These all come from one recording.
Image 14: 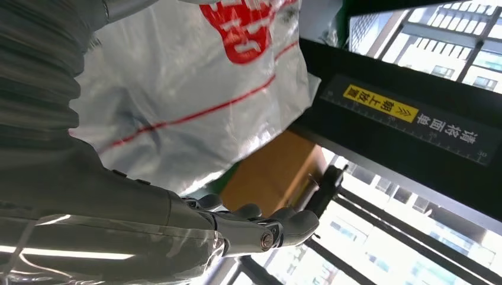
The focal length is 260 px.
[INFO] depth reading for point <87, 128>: 184 millimeters
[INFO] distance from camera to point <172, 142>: 219 millimeters
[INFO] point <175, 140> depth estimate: 219 millimeters
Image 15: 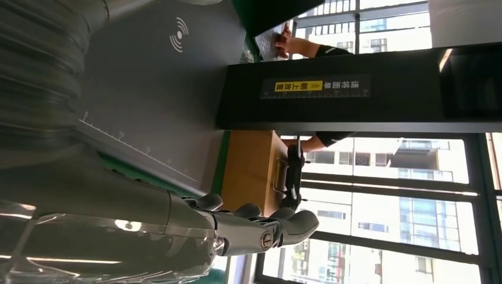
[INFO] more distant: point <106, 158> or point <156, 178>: point <156, 178>
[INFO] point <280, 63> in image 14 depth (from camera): 293 millimeters
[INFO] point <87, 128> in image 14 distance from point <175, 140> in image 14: 65 millimeters
